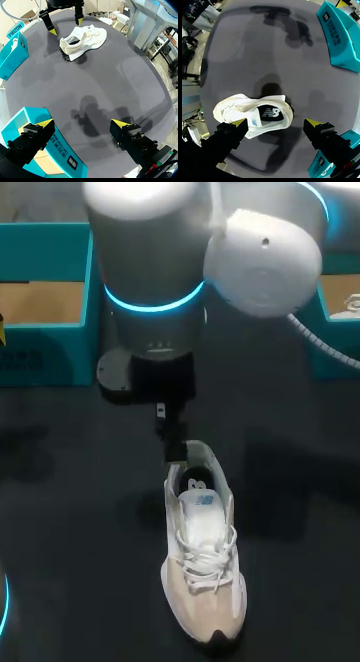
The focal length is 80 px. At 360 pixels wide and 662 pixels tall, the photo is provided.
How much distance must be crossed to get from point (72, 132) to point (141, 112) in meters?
0.33

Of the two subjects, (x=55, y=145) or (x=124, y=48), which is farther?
(x=124, y=48)

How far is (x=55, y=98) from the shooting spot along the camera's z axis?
12.88 inches

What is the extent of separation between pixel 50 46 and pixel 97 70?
34.2 centimetres

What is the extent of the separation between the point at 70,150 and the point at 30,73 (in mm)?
464

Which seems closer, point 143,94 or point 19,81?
point 143,94

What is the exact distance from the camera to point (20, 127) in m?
0.27

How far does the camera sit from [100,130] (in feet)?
0.95

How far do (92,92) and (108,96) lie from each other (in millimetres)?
68

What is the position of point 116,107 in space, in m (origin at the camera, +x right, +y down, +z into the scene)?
(0.117, 0.076, 0.311)

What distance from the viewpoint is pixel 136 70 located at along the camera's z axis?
1.143 ft

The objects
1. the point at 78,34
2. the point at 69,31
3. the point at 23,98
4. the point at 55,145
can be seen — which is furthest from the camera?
the point at 69,31

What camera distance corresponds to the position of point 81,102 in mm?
321

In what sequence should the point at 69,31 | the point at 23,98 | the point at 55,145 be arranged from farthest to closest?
the point at 69,31 → the point at 23,98 → the point at 55,145

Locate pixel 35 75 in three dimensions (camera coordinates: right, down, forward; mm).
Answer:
(-299, -79, 362)

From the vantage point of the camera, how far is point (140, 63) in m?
0.36

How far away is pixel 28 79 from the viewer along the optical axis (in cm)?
35.9

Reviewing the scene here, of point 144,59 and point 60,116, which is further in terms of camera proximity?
point 144,59

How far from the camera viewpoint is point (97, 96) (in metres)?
0.33

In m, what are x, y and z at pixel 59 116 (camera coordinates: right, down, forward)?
(-0.126, 0.120, 0.307)

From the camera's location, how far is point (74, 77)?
1.142ft

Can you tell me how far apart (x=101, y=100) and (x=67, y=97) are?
147 millimetres

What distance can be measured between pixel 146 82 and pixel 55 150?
1.631 ft
